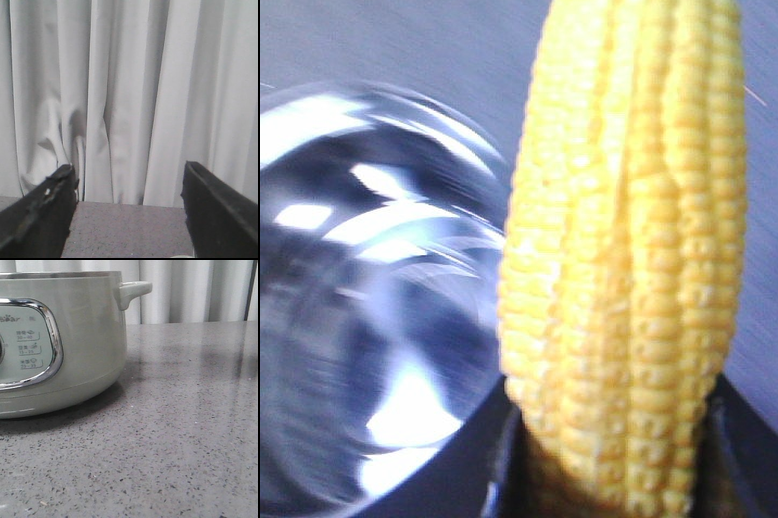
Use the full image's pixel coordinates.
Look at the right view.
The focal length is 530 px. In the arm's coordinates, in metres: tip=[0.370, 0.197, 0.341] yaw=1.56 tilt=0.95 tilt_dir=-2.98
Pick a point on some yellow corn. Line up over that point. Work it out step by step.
Yellow corn: pixel (628, 246)
Going straight down, the gripper lands at: (597, 390)
Offset right in the image ≈ 0.016 m
Offset up in the image ≈ 0.006 m
Image right, in the arm's axes = (cos(yaw), sin(yaw)) = (cos(1.56), sin(1.56)) = (0.011, 1.000)
Image up, in the arm's axes = (-sin(yaw), cos(yaw)) = (-1.000, 0.011)
Move = offset right × image right + offset up × image up = 0.016 × (0.011, 1.000) + 0.006 × (-1.000, 0.011) = (-0.006, 0.016) m
Goal = tip + move = (0.370, 0.197) + (-0.006, 0.016) = (0.364, 0.213) m
Length of the move = √((-0.006)² + 0.016²) = 0.017 m
Lined up to begin with (within 0.02 m)? 0.017 < 0.02, so yes
